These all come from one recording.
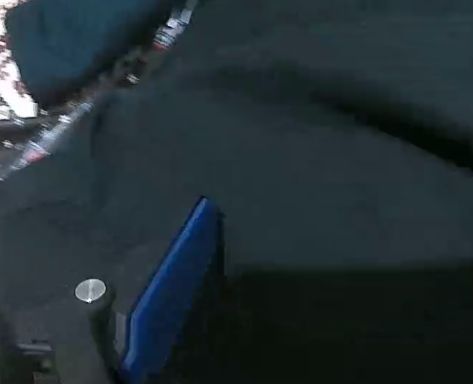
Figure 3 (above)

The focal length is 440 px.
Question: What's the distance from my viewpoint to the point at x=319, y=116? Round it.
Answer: I'd say 0.14 metres.

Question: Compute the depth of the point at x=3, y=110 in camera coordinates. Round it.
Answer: 0.30 metres, roughly.

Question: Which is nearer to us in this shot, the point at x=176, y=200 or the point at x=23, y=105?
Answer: The point at x=176, y=200 sits closer.

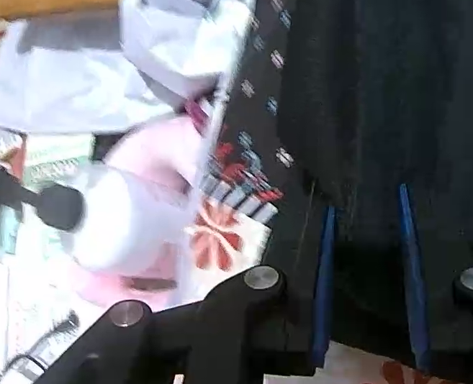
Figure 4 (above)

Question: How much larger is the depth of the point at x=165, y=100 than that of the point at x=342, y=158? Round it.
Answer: The gap is 0.23 metres.

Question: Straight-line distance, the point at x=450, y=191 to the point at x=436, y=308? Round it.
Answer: Just about 0.07 metres.

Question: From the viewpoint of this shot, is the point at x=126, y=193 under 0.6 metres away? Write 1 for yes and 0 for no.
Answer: 1

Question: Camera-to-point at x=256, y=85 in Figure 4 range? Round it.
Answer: I'd estimate 0.21 metres.

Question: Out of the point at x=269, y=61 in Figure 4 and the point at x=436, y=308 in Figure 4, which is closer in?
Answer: The point at x=436, y=308 in Figure 4 is closest.

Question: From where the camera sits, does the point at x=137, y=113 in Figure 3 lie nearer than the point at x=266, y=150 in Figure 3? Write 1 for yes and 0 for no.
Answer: 0

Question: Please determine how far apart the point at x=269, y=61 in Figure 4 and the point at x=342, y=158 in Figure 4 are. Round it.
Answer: About 0.08 metres, straight-line.

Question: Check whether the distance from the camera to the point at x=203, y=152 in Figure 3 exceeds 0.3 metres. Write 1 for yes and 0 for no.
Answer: 0

